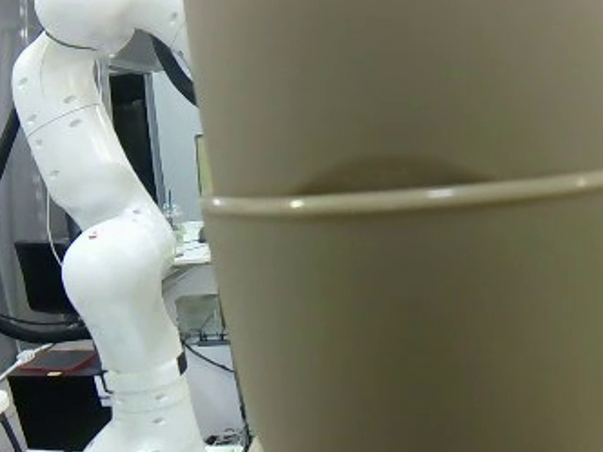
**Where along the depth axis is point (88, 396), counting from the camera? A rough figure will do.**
213cm

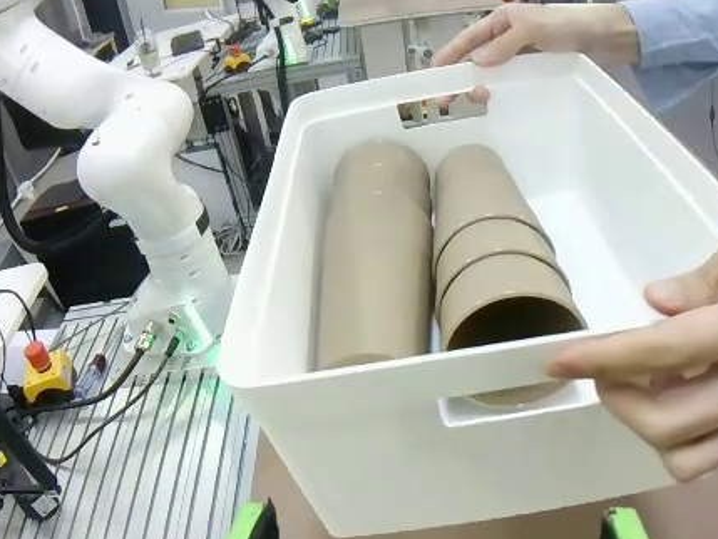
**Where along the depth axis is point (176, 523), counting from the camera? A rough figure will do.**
69cm

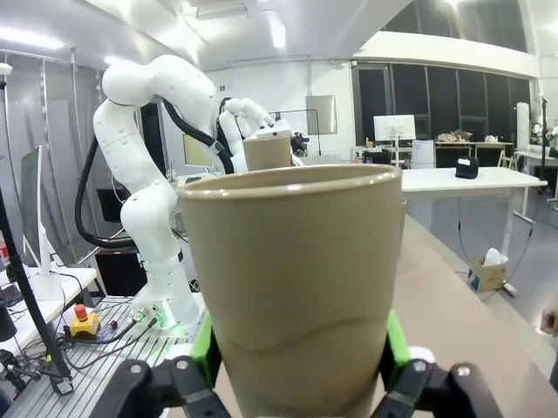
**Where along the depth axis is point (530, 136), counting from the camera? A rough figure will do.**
465cm

